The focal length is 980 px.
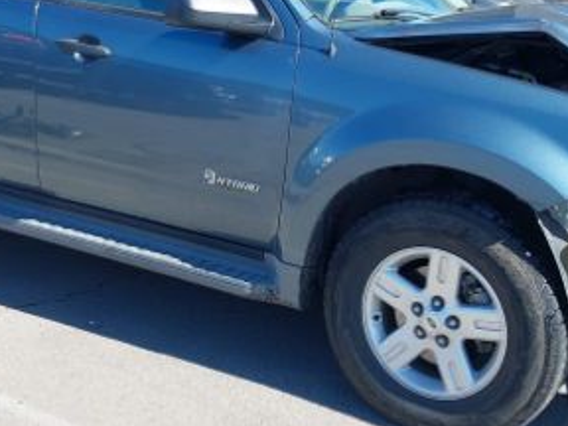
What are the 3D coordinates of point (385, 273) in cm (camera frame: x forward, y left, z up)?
(350, -36, -21)

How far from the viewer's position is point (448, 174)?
3.47 m

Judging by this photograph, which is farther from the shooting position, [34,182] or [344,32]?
[34,182]

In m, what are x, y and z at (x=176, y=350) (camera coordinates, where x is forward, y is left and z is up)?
(4.14, 0.45, -0.57)

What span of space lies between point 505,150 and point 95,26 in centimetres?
179

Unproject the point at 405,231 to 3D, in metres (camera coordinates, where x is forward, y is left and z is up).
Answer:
(3.42, -0.42, -0.06)

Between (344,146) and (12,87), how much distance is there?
1608mm

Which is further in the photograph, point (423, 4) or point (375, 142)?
point (423, 4)

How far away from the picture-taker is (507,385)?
11.1 feet

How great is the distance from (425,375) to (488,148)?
0.87m

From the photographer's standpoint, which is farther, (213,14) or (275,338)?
(275,338)

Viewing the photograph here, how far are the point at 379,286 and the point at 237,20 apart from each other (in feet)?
3.62

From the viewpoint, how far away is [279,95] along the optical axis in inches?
141

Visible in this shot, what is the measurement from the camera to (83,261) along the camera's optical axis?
5092 millimetres

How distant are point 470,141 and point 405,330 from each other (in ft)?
2.38

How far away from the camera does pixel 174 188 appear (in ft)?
12.8

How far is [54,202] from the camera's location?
4.31 metres

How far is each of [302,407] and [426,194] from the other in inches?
36.5

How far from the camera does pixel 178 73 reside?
149 inches

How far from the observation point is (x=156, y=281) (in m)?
4.89

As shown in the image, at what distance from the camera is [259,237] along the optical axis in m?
3.77
